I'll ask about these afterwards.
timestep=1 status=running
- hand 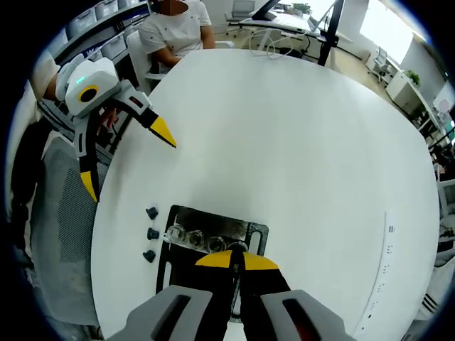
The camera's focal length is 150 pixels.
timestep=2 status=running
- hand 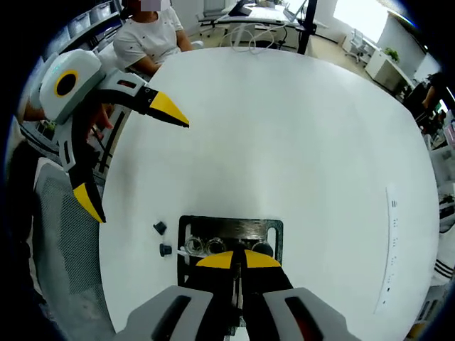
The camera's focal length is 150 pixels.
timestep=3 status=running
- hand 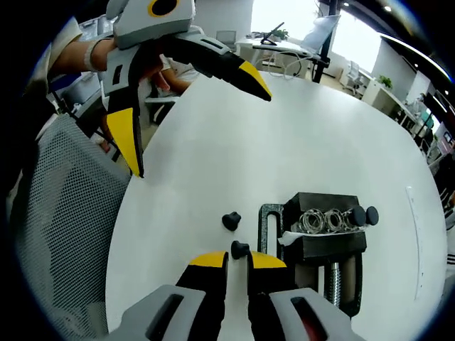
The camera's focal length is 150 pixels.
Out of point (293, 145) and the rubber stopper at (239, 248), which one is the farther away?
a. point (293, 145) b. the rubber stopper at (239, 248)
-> a
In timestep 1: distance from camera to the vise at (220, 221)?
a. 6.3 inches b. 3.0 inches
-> a
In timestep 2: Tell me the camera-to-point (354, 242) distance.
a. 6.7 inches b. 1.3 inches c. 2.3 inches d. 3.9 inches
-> a
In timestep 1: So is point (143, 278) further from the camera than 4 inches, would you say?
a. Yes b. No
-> a
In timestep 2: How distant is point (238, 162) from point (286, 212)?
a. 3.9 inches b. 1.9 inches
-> a
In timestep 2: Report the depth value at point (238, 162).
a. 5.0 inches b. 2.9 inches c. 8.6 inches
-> c
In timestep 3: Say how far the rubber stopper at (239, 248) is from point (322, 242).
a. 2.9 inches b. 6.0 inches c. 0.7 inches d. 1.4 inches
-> a
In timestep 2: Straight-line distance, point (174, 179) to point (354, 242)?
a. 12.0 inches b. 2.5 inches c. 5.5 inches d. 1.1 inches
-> a
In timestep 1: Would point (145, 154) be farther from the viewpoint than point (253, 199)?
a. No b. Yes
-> b
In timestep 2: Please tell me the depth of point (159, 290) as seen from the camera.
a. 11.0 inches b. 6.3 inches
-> b
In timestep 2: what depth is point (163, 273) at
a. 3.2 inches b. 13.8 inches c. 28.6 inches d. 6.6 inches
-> d
